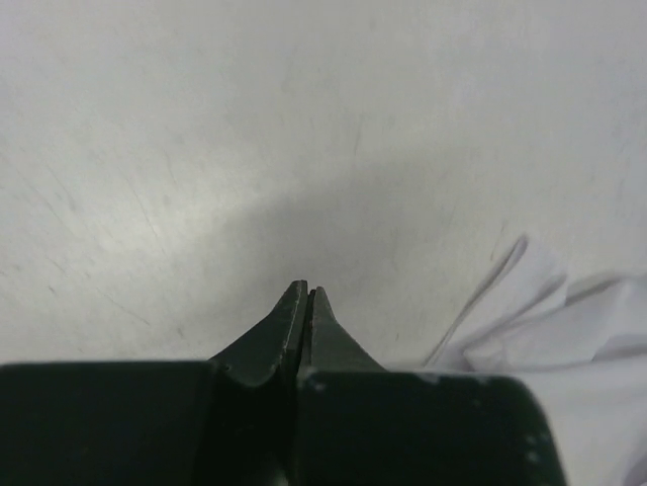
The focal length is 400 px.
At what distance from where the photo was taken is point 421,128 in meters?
0.219

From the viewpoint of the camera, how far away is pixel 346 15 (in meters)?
0.209

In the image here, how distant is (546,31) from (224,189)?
0.205m

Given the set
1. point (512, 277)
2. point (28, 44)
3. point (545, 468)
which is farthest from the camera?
point (512, 277)

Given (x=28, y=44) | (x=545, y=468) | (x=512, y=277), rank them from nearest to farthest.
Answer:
(x=545, y=468)
(x=28, y=44)
(x=512, y=277)

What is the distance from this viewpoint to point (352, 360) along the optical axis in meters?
0.078

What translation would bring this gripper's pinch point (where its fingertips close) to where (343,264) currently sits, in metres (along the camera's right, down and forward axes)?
(0.017, -0.008, 0.066)

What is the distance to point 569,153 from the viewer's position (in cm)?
23.5

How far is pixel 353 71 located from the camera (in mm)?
211

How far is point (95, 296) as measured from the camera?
0.644ft

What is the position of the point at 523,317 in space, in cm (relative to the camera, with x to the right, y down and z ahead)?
(12.0, 4.1, 23.5)

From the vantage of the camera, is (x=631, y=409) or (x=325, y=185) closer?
(x=325, y=185)

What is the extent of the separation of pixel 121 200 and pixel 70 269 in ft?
0.138

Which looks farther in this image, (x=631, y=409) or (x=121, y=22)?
(x=631, y=409)

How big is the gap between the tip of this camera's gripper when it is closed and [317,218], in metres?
0.071

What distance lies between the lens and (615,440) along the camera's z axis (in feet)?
0.825

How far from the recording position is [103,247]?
0.642ft

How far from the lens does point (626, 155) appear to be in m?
0.241

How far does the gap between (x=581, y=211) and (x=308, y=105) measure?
0.175 meters

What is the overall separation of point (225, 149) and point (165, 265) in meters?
0.067

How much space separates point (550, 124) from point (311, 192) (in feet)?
0.485

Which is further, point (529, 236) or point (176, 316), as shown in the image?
point (529, 236)

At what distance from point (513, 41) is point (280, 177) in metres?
0.155

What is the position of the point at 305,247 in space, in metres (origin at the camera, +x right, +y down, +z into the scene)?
(-0.008, 0.000, 0.212)

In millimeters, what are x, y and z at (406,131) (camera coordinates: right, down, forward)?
(47, -64, 217)

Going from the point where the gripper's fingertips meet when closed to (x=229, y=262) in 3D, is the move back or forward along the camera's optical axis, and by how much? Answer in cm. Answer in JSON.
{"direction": "forward", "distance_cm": 5.7}

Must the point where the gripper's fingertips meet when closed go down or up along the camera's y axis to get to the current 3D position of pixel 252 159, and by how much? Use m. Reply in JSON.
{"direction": "up", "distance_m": 0.062}
